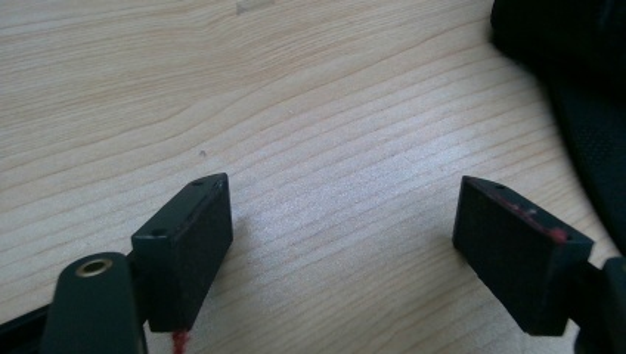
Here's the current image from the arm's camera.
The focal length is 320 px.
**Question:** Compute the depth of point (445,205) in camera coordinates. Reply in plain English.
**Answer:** The camera is separated from point (445,205) by 113 mm.

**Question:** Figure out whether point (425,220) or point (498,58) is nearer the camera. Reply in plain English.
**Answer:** Of point (498,58) and point (425,220), the shallower in depth is point (425,220).

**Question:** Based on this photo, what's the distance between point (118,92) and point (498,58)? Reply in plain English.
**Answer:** The distance from point (118,92) to point (498,58) is 171 mm.

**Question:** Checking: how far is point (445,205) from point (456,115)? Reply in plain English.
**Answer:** The actual distance between point (445,205) and point (456,115) is close to 42 mm.

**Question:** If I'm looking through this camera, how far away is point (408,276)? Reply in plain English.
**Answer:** Point (408,276) lies at roughly 102 mm from the camera.

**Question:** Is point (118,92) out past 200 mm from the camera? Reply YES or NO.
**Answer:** NO.

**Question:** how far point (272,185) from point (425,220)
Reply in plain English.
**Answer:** In the real scene, point (272,185) and point (425,220) are separated by 56 mm, point to point.

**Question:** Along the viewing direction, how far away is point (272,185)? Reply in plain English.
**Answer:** The scene depth at point (272,185) is 118 mm.

